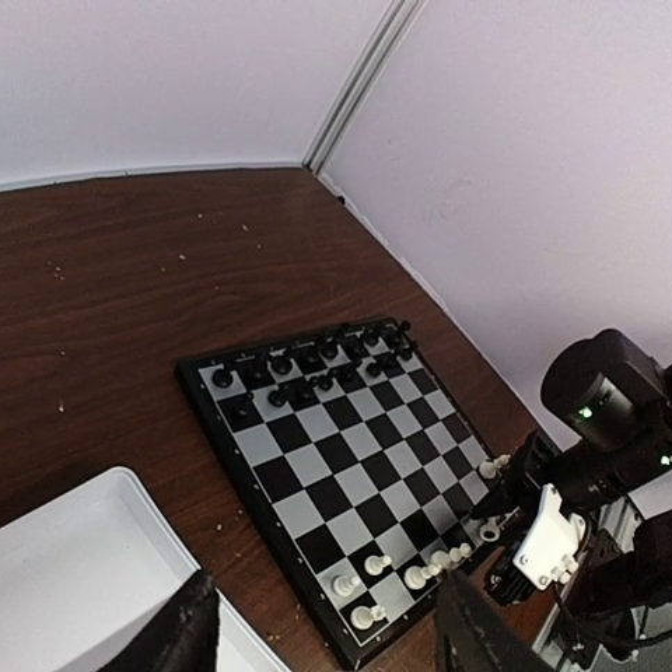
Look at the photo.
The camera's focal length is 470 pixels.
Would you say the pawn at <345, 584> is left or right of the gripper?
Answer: right
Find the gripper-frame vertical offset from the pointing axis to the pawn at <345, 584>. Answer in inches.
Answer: 7.8 down
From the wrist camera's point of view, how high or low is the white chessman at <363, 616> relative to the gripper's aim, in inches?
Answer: 8.5 down
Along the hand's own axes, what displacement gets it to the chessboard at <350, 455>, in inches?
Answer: 0.8 right, 6.5 down and 10.5 forward
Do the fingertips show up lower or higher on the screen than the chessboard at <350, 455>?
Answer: lower
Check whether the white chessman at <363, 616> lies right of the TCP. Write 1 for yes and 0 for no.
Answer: 1
